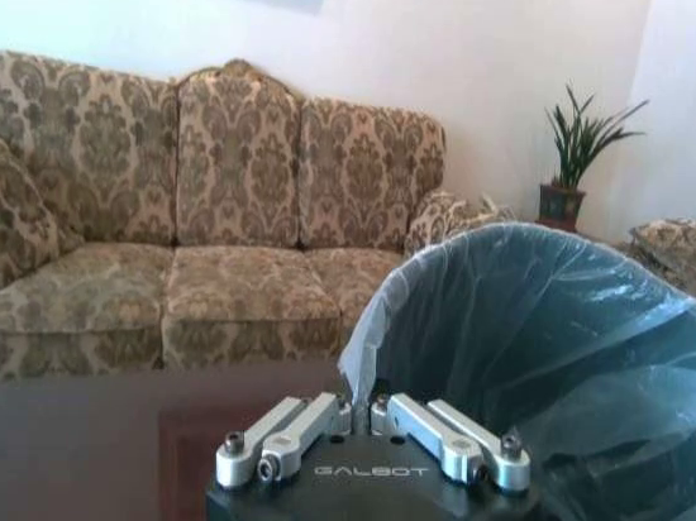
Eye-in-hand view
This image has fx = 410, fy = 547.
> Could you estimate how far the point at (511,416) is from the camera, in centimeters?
around 34.5 cm
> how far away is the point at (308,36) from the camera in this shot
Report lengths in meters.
around 2.080 m
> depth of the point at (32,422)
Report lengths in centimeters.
around 70.2 cm
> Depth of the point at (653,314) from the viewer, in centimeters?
around 29.9 cm
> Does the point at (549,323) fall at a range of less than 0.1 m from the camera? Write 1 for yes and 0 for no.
0
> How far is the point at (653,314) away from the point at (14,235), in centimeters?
around 154.5 cm
